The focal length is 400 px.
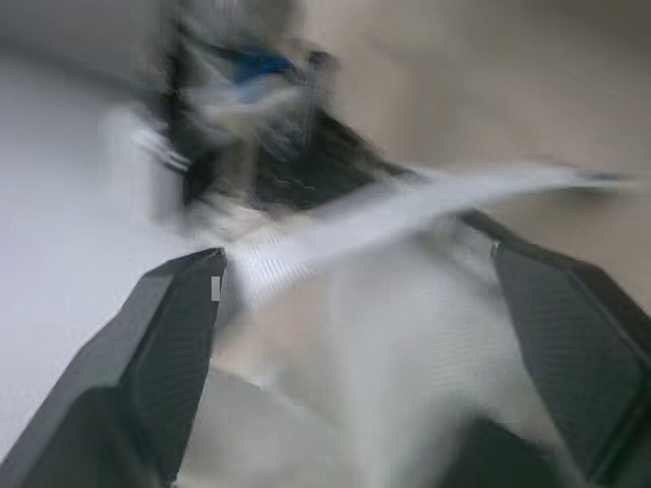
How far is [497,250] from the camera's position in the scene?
101 mm

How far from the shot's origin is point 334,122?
0.19 m

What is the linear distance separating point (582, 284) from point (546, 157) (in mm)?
87

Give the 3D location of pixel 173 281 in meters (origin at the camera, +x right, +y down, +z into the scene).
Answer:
(-0.028, 0.007, 0.071)

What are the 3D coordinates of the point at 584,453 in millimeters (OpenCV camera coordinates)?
(43, 36, 67)

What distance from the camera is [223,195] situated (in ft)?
0.65

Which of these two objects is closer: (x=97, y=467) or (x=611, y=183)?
(x=97, y=467)

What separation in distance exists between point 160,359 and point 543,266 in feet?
0.24

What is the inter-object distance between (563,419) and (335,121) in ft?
0.51

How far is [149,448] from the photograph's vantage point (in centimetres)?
6.2

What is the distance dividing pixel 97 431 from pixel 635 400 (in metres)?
0.08

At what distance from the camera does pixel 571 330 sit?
71 millimetres

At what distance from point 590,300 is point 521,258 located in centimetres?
2.2

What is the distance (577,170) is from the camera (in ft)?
0.43

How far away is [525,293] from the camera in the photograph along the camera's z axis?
87 mm

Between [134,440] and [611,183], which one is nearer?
[134,440]

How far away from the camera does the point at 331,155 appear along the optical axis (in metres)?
0.19

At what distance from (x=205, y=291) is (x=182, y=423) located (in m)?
0.03

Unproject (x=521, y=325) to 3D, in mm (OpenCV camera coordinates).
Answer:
(43, 19, 89)

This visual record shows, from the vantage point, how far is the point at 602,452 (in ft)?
0.21

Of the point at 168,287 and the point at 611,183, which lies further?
the point at 611,183
